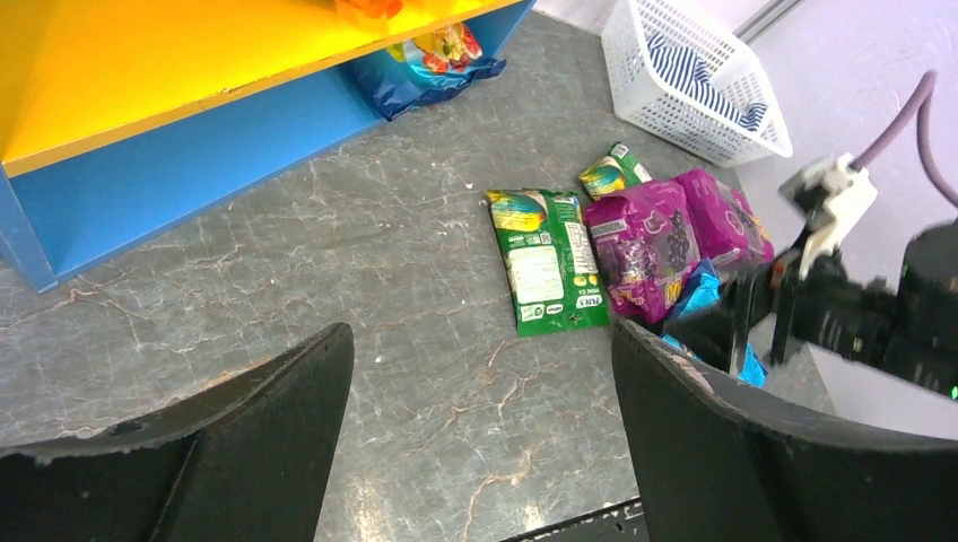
If the left and right halves of the photo were swapped, would the purple candy bag at (639, 226) end up in the right half?
no
Suppose the right side of the image were blacked out. Would the part of the yellow board at (118, 67) be hidden?
no
